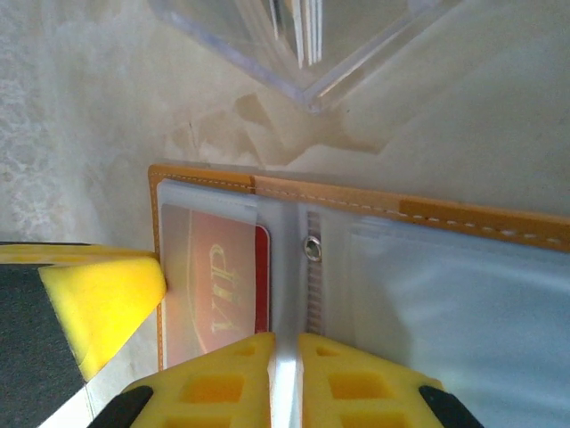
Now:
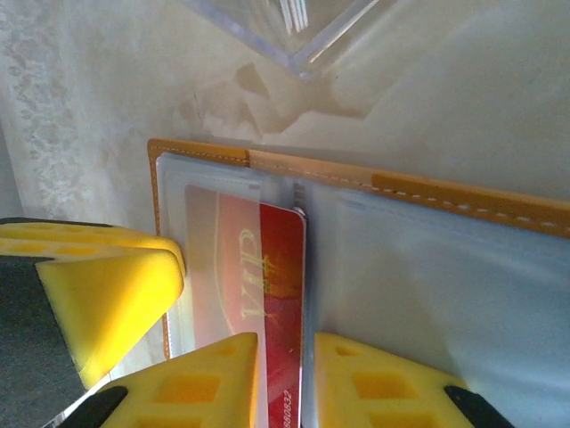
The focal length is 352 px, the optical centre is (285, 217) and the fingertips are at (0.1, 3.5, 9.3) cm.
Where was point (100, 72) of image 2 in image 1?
[83, 97]
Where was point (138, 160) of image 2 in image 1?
[126, 186]
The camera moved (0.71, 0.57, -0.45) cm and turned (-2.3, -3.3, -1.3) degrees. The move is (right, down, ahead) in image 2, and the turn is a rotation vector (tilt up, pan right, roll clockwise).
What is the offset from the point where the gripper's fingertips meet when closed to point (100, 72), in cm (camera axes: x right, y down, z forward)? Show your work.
In image 1: (83, 97)
Lens distortion: small
With the camera's turn undone = (83, 97) rotated by (2.3, 3.3, 1.3) degrees = (109, 81)
Parallax in x = 109 - 100 = 9 px, too small to triangulate
Depth ≈ 17.6 cm
Right of the camera ≈ -9.4 cm
Down from the camera ≈ -7.4 cm
From the fingertips = (right, down, depth) - fingertips = (-9.4, -7.4, 17.6) - (0.1, 3.5, 9.3) = (-9.5, -10.9, 8.3) cm
Is that point where the fingertips would close? no
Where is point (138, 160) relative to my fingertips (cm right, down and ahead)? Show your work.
In image 1: (126, 186)
Lens distortion: small
With the camera's turn undone = (126, 186) rotated by (2.3, 3.3, 1.3) degrees = (150, 169)
Parallax in x = 150 - 138 = 12 px
Pixels from centre = 150 - 285 = -135 px
Depth = (focal length × move right - pixels from centre × move ahead) / parallax = (352 × 0.71 - (-135) × (-0.45)) / 12 = (249.92 - 60.75) / 12 = 189.17 / 12 = 15.8 cm
Right of the camera = (x - centre x) × depth / focal length = (138 - 285) × 15.8 / 352 = -6.6 cm
Down from the camera = (y - centre y) × depth / focal length = (160 - 217) × 15.8 / 352 = -2.6 cm
From the fingertips = (right, down, depth) - fingertips = (-6.6, -2.6, 15.8) - (0.1, 3.5, 9.3) = (-6.7, -6.1, 6.5) cm
Is that point where the fingertips would close? no
